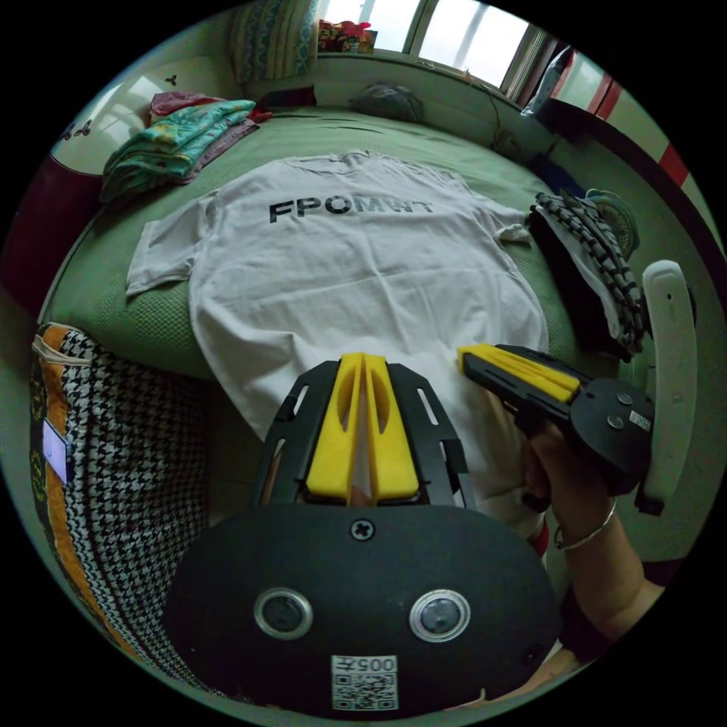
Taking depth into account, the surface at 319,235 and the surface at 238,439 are 56.9 centimetres apart.
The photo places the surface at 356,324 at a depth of 24.0 centimetres.
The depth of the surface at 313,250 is 25.2 centimetres.
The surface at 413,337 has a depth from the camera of 24.3 centimetres.
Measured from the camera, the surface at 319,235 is 25.9 centimetres away.
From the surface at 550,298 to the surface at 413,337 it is 31.9 centimetres.
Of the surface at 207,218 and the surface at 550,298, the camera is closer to the surface at 207,218.
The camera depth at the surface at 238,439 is 53.3 centimetres.
